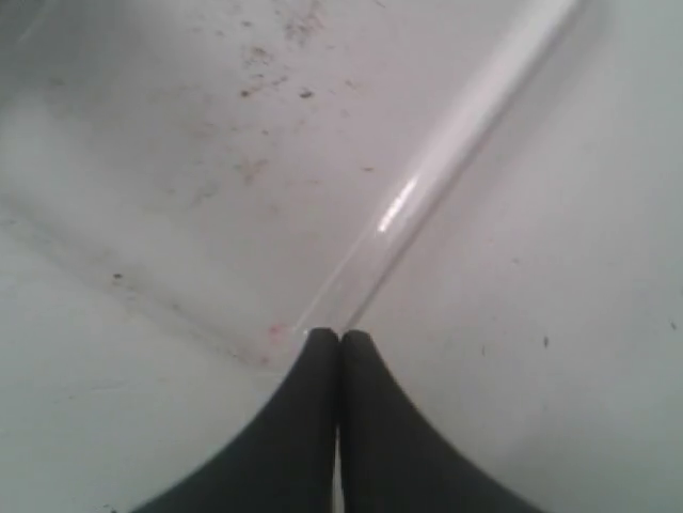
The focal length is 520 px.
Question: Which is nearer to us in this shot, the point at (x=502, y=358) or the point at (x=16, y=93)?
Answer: point at (x=16, y=93)

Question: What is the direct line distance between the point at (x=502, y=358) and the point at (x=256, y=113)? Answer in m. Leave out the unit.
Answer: 0.171

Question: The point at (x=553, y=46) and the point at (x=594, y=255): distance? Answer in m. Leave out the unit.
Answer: 0.109

